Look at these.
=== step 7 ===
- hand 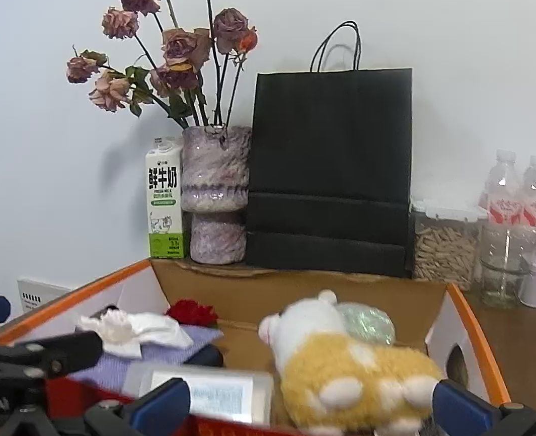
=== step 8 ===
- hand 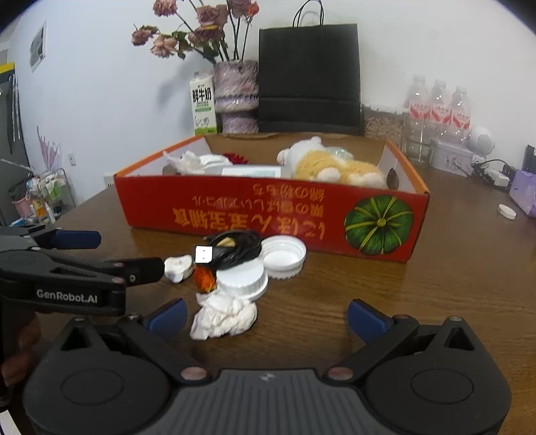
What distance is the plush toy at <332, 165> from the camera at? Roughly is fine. 234 mm
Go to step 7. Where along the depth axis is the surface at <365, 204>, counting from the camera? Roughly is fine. 542 mm
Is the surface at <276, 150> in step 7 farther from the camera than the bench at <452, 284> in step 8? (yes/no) yes
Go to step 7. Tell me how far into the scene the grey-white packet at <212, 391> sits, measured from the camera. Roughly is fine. 178 mm
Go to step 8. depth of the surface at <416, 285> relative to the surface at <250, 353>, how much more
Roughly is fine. 38 mm
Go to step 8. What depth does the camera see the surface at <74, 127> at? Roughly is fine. 1028 mm
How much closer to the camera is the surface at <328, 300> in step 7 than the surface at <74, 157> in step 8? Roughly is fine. 884 mm
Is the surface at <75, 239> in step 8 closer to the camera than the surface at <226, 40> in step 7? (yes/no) yes
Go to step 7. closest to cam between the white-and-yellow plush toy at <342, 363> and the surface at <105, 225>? the white-and-yellow plush toy at <342, 363>
